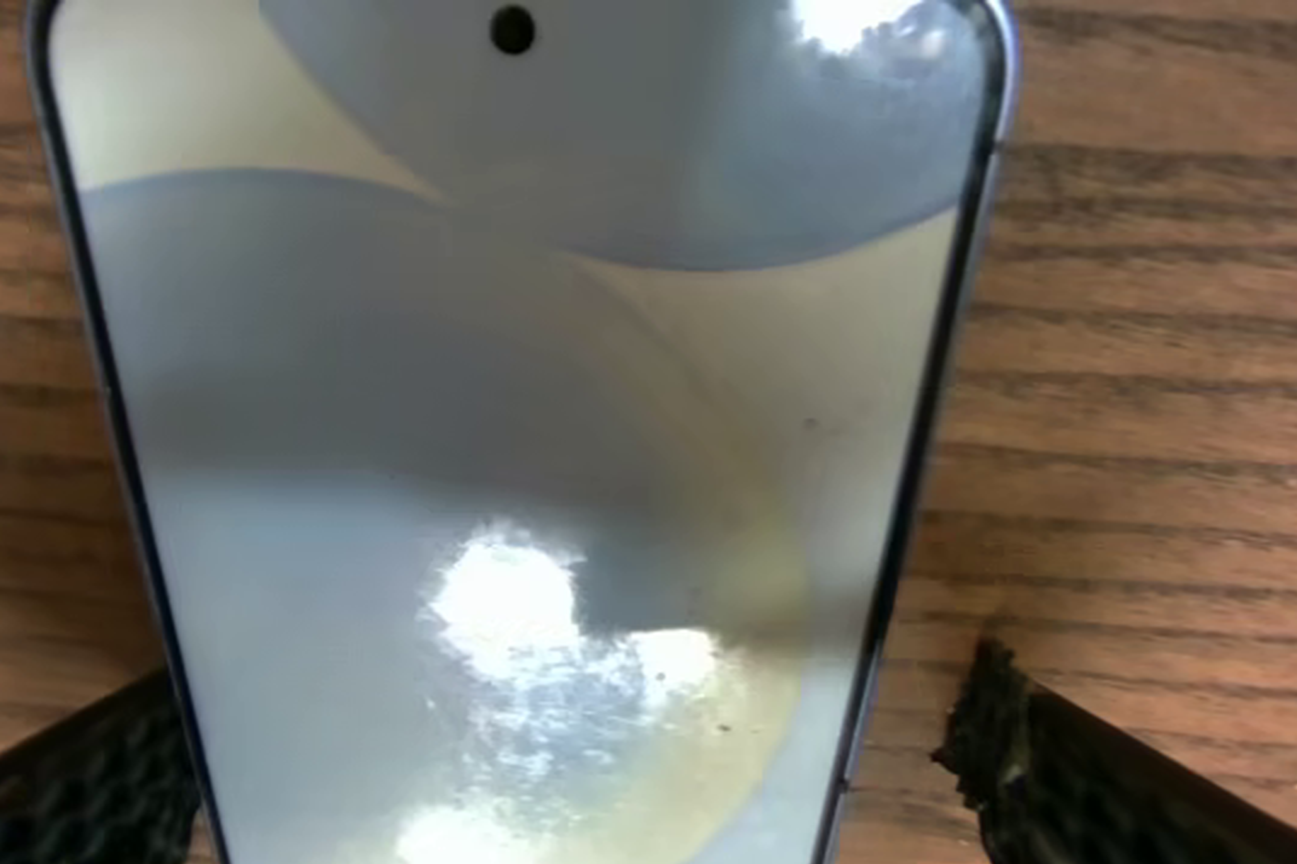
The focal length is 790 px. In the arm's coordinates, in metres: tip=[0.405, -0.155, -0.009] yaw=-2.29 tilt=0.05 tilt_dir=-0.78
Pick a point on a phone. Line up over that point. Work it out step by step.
Phone: pixel (523, 257)
Spot straight below the gripper: (563, 715)
Error right in the picture ≈ -0.003 m
Error up in the picture ≈ 0.056 m
Picture right, in the arm's axes = (cos(yaw), sin(yaw)) = (cos(-2.29), sin(-2.29)) = (-0.659, -0.752)
Picture up, in the arm's axes = (-sin(yaw), cos(yaw)) = (0.752, -0.659)
Move = error right * picture right + error up * picture up = -0.003 * (-0.659, -0.752) + 0.056 * (0.752, -0.659) = (0.044, -0.035) m
New position = tip + move = (0.405, -0.155) + (0.044, -0.035) = (0.449, -0.190) m
Length of the move = sqrt(0.044^2 + (-0.035)^2) = 0.056 m
Already lined up (within 0.02 m)? 0.056 >= 0.02, so no
